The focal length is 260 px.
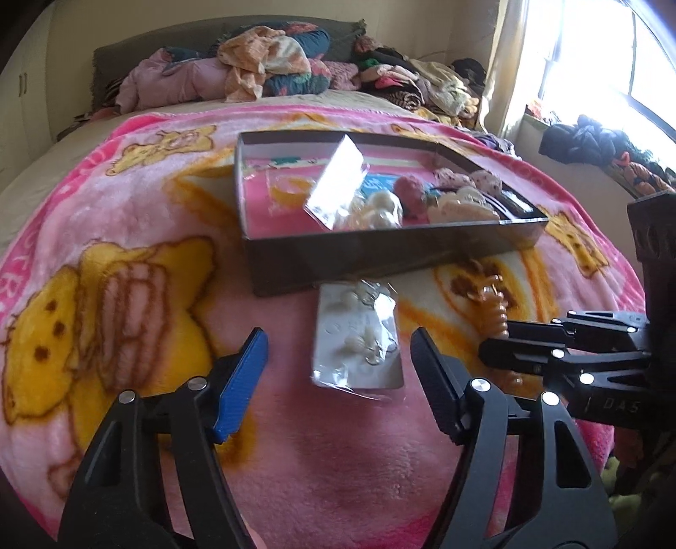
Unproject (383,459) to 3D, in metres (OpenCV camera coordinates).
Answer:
(0.020, 0.082, 0.089)

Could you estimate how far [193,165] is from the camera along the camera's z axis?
0.269 meters

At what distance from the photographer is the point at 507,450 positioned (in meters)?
0.091

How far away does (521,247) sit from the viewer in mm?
221

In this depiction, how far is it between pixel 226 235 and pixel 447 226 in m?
0.152

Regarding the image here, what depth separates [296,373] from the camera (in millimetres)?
112

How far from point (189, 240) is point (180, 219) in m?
0.033

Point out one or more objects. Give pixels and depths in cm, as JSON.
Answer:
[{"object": "pink bear-print blanket", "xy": [140, 270], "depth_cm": 13.0}]

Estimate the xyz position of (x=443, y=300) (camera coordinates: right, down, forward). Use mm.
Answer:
(69, 21, 158)

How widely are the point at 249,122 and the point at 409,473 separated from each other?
0.558m

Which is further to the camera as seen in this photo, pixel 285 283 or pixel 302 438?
pixel 285 283

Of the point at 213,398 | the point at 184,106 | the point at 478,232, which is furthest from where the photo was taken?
the point at 184,106

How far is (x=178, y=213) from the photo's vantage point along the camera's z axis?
191 mm

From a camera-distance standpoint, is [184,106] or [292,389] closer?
[292,389]

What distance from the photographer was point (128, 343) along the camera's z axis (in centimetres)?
9.6

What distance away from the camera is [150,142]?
359mm

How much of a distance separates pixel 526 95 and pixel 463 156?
1807 mm

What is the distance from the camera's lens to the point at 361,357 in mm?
110
